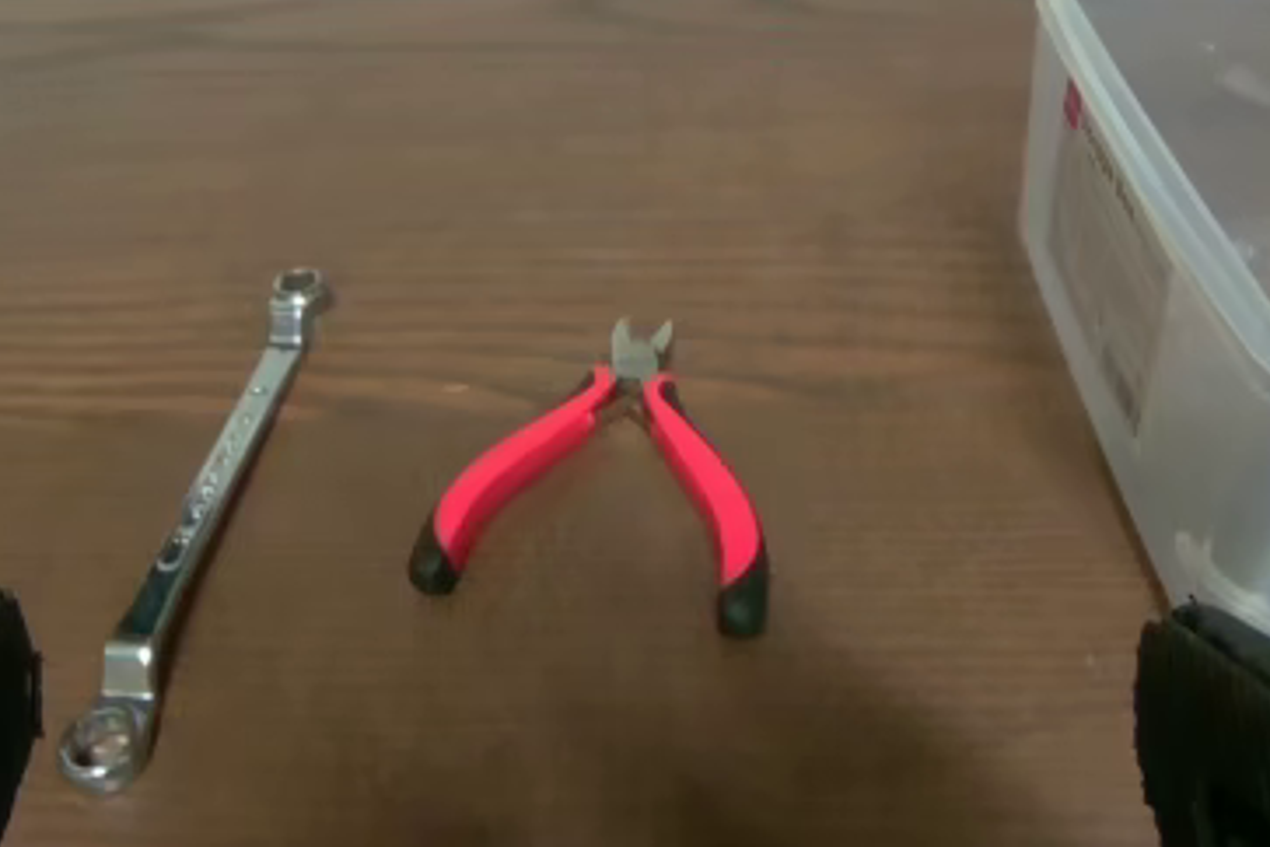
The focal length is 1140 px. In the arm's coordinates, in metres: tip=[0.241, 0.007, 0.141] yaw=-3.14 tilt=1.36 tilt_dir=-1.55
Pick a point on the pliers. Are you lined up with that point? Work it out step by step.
Pliers: pixel (505, 470)
Spot straight below the gripper: below the picture
Gap right in the picture ≈ -0.033 m
Gap up in the picture ≈ 0.145 m
Picture right, in the arm's axes = (cos(yaw), sin(yaw)) = (cos(-3.14), sin(-3.14)) = (-1.000, -0.002)
Picture up, in the arm's axes = (-sin(yaw), cos(yaw)) = (0.002, -1.000)
Move = gap right · picture right + gap up · picture up = -0.033 · (-1.000, -0.002) + 0.145 · (0.002, -1.000) = (0.033, -0.145) m
Target = tip + move = (0.241, 0.007) + (0.033, -0.145) = (0.274, -0.138) m
Length of the move = √(0.033² + (-0.145)²) = 0.149 m
Lined up (within 0.02 m)? 0.149 ≥ 0.02, so no
